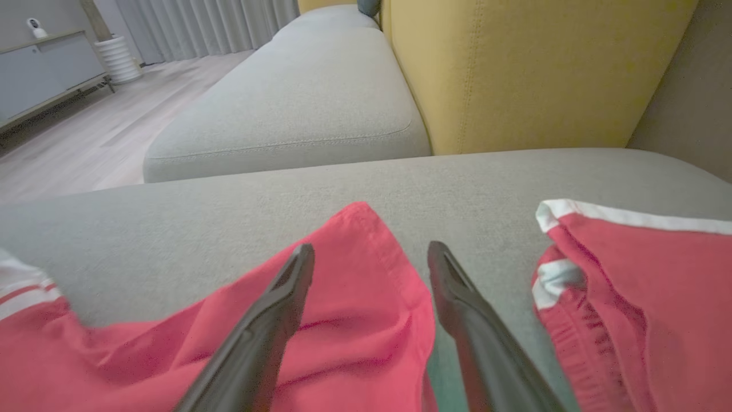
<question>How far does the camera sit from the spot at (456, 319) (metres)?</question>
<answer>0.080</answer>
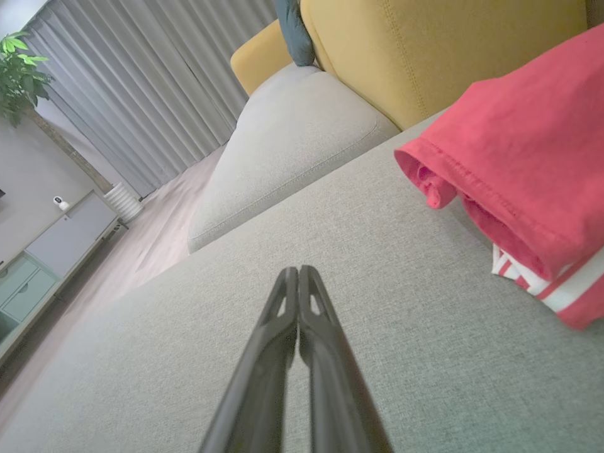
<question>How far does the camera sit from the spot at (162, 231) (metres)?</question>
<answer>2.335</answer>
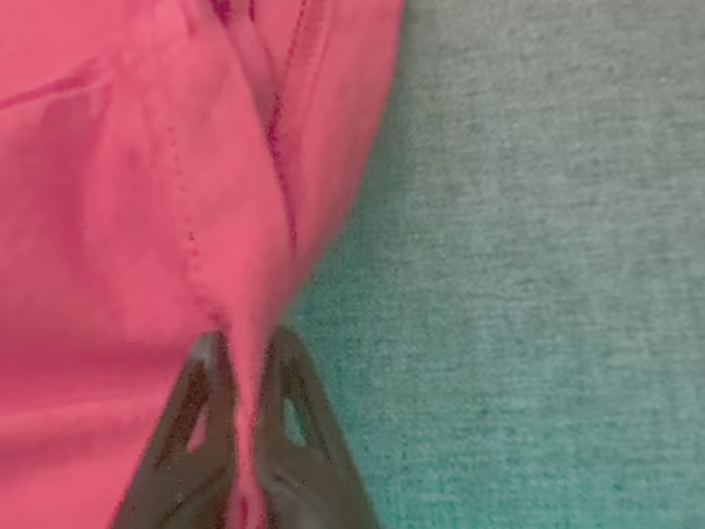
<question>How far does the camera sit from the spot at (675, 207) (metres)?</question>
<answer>0.126</answer>
